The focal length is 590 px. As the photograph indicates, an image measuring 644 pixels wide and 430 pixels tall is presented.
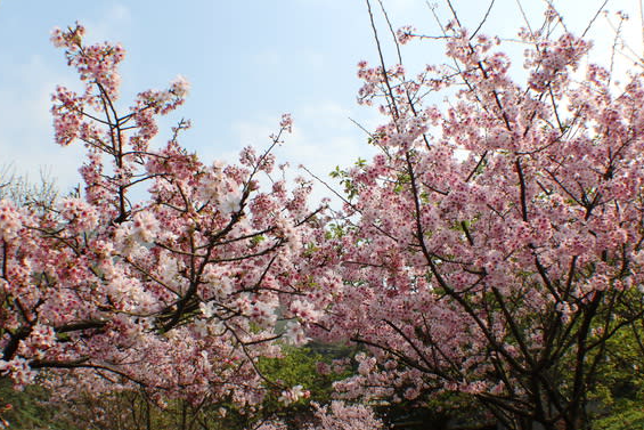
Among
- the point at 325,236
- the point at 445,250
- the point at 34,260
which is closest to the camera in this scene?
the point at 34,260

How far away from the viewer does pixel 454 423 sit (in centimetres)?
4458

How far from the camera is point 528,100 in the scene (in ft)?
22.8

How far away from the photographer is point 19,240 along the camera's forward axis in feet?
17.1

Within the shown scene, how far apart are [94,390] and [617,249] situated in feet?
41.5

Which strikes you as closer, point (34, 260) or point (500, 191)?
point (34, 260)

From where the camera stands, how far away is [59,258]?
5379 mm

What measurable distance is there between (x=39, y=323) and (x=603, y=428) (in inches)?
1205

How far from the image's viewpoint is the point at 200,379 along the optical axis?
12.4 metres

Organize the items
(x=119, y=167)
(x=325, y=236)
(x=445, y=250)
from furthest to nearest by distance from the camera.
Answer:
(x=325, y=236)
(x=445, y=250)
(x=119, y=167)

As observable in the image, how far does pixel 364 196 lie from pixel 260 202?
5.12ft

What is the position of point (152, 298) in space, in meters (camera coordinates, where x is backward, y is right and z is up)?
(-5.95, -1.73, -0.85)

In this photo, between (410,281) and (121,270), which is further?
(410,281)

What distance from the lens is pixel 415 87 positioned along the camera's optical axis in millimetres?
6945

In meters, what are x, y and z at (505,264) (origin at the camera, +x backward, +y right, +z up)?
(-6.54, 2.02, -0.54)

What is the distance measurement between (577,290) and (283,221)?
3.92m

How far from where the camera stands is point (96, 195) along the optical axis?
6744mm

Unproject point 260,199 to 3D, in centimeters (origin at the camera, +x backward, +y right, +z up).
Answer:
(-769, -80, 20)

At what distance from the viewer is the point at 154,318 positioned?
232 inches

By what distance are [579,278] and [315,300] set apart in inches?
168

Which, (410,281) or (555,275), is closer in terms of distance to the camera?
(555,275)

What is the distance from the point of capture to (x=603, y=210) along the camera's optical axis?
7.34 m

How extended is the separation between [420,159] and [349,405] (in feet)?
113
